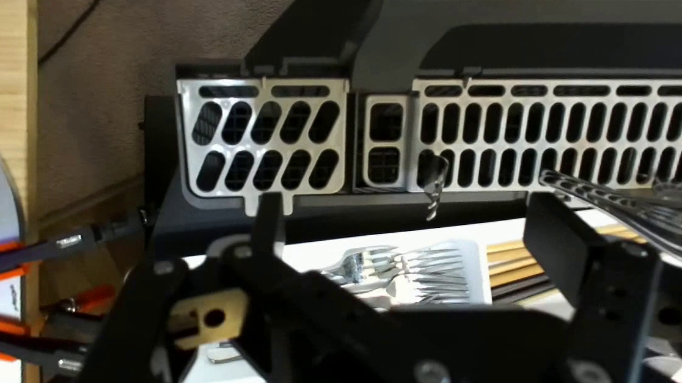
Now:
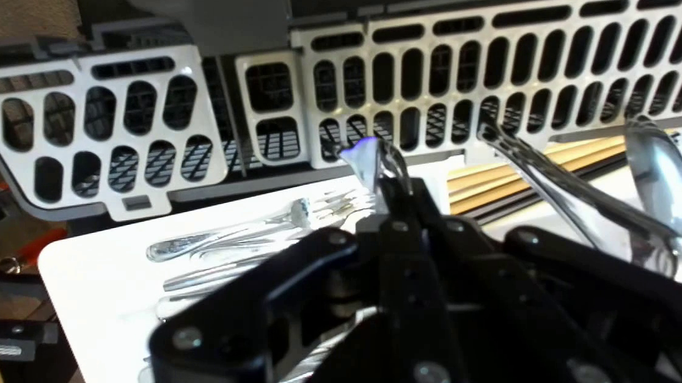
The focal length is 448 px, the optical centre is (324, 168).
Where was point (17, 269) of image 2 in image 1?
[73, 310]
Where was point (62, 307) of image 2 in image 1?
hidden
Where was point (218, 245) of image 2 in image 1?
hidden
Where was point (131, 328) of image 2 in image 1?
hidden
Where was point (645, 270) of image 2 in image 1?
on the gripper
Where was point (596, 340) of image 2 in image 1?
on the gripper
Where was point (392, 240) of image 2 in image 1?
on the gripper
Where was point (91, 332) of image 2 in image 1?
hidden
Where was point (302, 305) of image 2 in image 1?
on the gripper
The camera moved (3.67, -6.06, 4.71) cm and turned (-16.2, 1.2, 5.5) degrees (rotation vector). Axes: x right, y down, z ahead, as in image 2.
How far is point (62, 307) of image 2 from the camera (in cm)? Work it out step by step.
Same point in image 1: hidden, so can't triangulate
Depth ≈ 30.9 cm
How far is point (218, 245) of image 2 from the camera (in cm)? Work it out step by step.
Same point in image 1: hidden, so can't triangulate
Depth ≈ 34.8 cm
